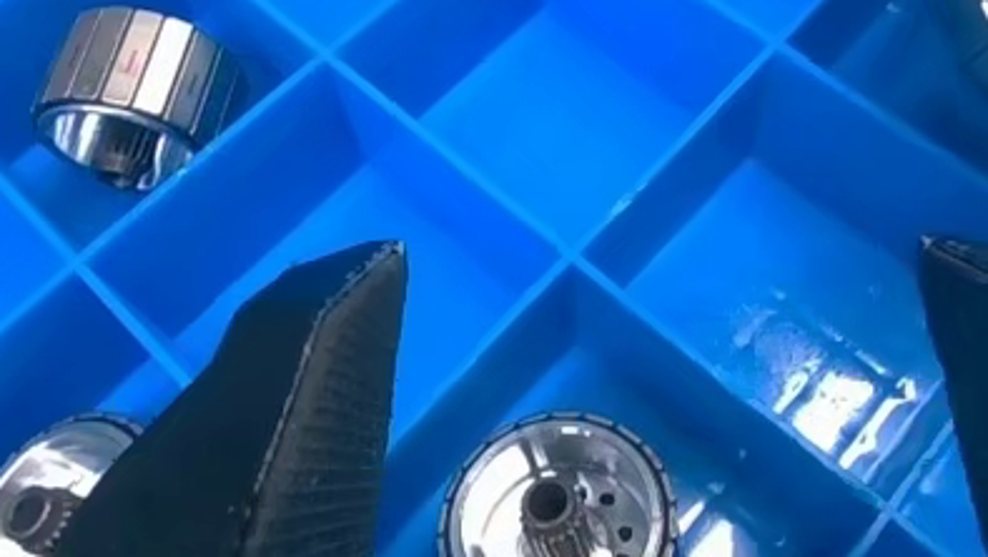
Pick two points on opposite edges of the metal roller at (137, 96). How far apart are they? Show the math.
Real size ≈ 3.3 cm
Edge pixels: (95, 172), (180, 21)
Size in the image = √((180 - 95)² + (172 - 21)²) = 173 px
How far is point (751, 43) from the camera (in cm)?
17.1
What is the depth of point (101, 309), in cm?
16.0
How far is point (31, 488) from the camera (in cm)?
14.8
